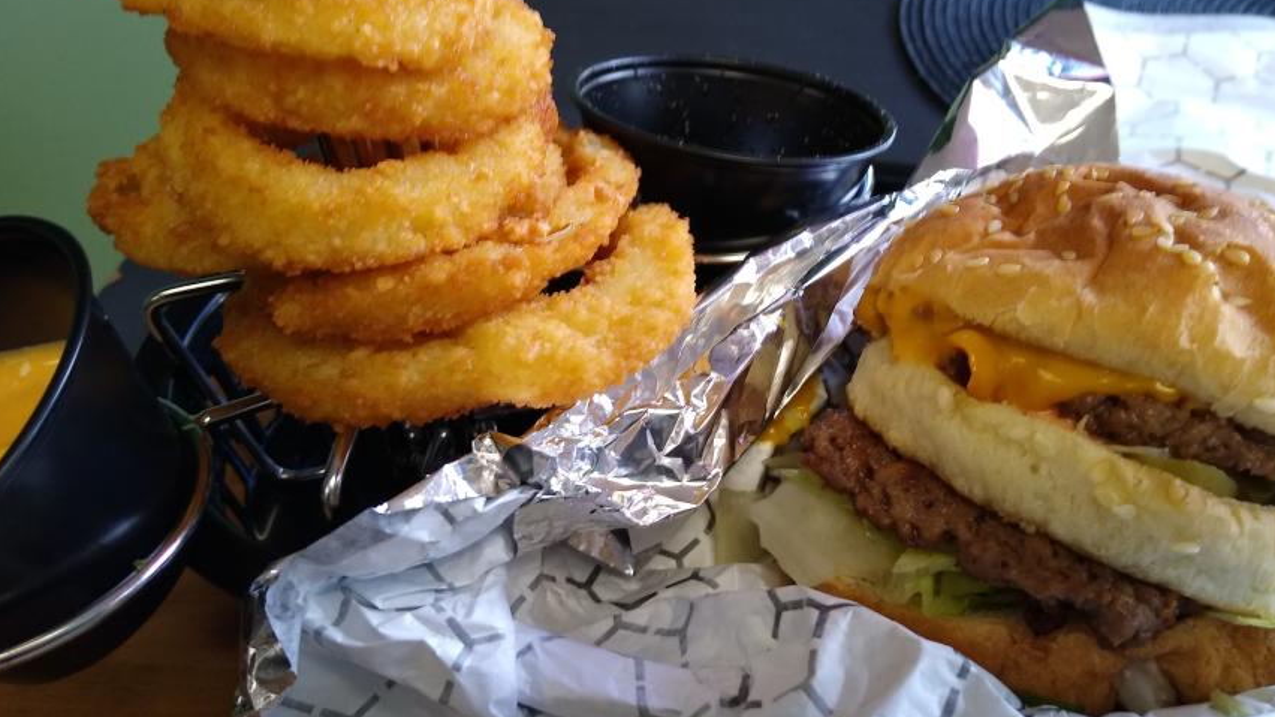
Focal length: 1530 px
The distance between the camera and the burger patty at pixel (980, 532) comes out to 29 centimetres.
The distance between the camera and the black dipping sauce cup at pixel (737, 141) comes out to 38 centimetres.
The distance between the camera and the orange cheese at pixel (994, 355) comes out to 29 centimetres.
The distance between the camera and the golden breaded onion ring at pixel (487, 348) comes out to 29 centimetres.
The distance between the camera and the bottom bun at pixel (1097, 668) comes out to 28 centimetres.
